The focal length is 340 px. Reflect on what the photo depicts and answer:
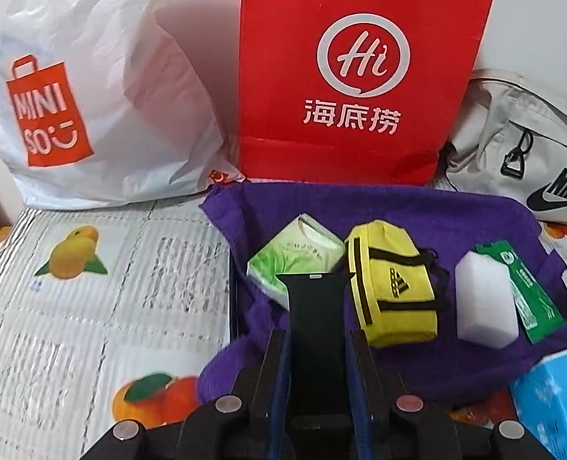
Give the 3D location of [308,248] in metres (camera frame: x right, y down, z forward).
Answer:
(0.020, 0.015, 0.269)

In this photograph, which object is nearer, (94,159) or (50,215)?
(94,159)

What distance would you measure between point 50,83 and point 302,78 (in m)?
0.221

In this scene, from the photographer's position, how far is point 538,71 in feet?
1.208

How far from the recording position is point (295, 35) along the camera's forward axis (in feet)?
0.865

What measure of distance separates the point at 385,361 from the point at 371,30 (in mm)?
278

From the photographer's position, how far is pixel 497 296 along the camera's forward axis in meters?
0.245

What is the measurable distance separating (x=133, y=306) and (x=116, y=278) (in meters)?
0.035

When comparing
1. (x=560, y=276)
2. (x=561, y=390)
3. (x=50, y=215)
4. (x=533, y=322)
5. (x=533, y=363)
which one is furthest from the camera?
(x=50, y=215)

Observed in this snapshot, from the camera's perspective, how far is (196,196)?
35.0cm

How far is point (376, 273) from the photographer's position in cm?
25.8

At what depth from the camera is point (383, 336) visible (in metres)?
0.224

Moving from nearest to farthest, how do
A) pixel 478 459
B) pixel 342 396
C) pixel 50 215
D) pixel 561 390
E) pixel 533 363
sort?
1. pixel 478 459
2. pixel 342 396
3. pixel 561 390
4. pixel 533 363
5. pixel 50 215

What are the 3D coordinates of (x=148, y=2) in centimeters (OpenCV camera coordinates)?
(-10.1, -16.5, 18.9)

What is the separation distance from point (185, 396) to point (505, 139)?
42.4 cm

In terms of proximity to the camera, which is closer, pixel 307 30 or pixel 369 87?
pixel 307 30

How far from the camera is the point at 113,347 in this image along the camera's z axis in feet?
0.746

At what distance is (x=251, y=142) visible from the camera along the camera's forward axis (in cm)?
35.2

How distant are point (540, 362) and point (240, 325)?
0.744 feet

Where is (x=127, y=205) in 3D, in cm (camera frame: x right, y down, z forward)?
(-16.7, -2.8, 33.3)

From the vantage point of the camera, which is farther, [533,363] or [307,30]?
[307,30]

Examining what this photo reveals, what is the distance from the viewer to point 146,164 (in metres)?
0.288

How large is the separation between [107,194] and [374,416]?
30.5 cm
